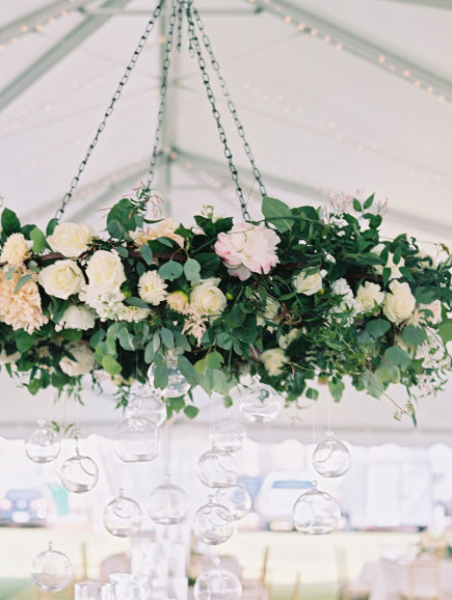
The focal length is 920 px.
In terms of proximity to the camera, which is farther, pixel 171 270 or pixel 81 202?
pixel 81 202

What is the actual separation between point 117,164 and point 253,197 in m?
0.89

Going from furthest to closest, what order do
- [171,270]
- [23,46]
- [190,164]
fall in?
[190,164] → [23,46] → [171,270]

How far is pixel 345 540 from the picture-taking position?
1938 centimetres

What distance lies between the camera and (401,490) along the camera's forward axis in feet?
60.7

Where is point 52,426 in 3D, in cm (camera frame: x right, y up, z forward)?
(-56, -41, 298)

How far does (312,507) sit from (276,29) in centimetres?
231

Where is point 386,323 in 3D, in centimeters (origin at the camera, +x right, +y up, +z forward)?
(40, -6, 233)

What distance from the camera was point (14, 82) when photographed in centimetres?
436

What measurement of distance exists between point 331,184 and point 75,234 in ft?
11.5

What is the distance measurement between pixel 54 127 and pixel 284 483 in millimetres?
16143

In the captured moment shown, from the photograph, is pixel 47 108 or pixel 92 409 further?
pixel 92 409

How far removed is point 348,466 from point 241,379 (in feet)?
1.98

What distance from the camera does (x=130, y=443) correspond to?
272cm

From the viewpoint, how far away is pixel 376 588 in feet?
31.5

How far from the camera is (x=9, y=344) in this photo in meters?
2.65

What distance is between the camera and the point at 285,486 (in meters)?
20.1

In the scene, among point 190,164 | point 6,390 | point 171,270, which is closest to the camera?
point 171,270

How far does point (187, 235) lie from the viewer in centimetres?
223

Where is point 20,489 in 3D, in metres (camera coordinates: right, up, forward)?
(-4.41, -4.06, 19.63)

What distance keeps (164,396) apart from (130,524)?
0.68 meters

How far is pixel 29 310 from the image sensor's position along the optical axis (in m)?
2.24

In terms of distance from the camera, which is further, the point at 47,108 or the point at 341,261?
the point at 47,108
